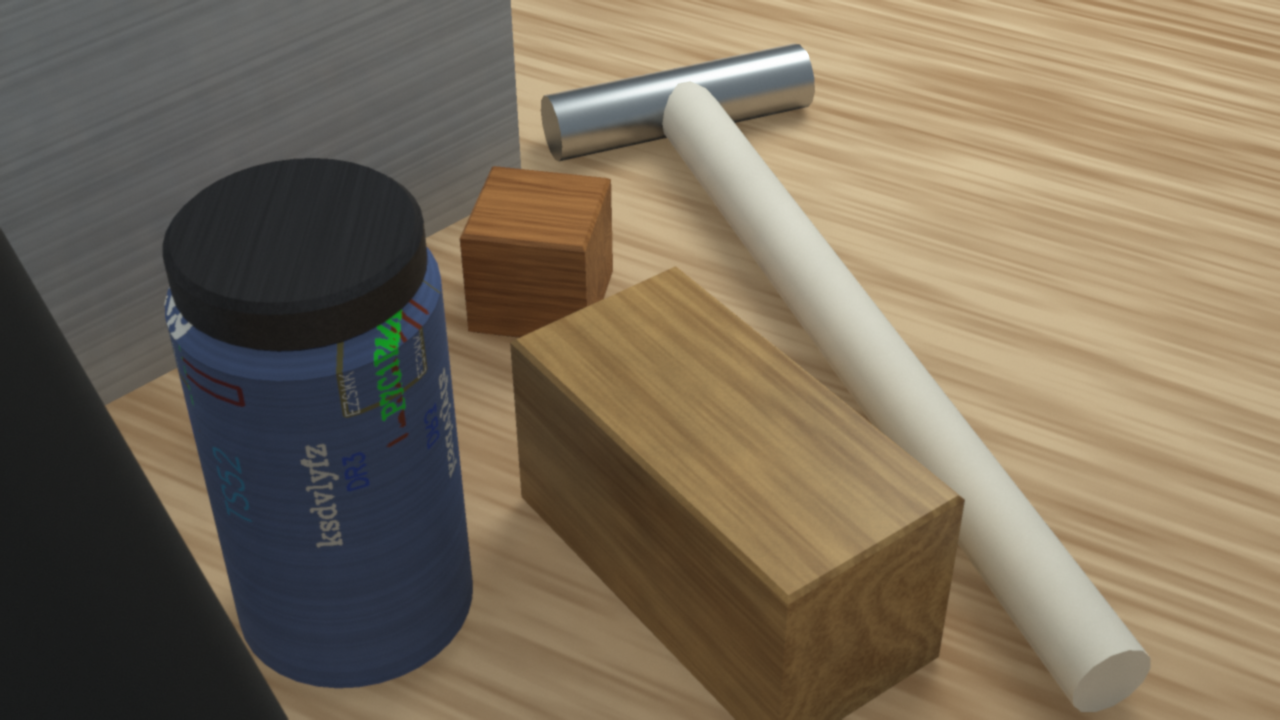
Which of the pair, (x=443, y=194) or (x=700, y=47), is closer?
(x=443, y=194)

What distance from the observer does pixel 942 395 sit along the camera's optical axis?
547mm

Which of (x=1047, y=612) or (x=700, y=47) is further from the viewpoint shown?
(x=700, y=47)

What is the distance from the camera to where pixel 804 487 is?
454mm

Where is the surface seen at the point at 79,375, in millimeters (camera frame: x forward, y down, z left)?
(242, 2, 79)

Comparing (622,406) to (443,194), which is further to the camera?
(443,194)

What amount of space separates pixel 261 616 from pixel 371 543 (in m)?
0.05

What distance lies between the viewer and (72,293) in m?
0.55

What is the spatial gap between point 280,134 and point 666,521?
0.21m

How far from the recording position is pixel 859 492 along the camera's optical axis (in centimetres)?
45.3

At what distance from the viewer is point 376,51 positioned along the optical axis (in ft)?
1.94

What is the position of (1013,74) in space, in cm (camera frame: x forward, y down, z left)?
(73.9, -12.3, -16.1)

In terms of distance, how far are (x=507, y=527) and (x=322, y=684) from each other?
8.3 cm

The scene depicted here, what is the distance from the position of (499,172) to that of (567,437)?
146 millimetres

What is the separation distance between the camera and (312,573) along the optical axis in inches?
17.73

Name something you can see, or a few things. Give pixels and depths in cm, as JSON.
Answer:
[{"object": "cube", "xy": [535, 249], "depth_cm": 57.8}, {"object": "hammer", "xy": [860, 343], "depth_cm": 56.6}]

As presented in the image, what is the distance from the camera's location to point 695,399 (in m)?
0.48

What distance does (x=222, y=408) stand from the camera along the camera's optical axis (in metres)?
0.42
